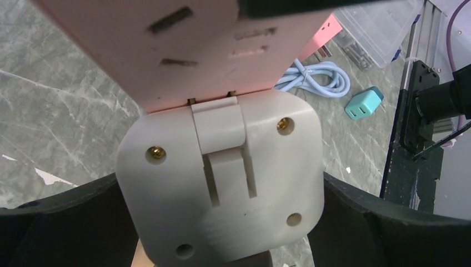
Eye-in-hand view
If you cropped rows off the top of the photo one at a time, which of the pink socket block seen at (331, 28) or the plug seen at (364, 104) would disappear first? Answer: The pink socket block
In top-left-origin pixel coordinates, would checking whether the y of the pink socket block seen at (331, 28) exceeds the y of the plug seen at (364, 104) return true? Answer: No
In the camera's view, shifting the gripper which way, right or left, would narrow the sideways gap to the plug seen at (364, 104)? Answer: Right
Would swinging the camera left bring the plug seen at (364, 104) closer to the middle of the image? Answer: No
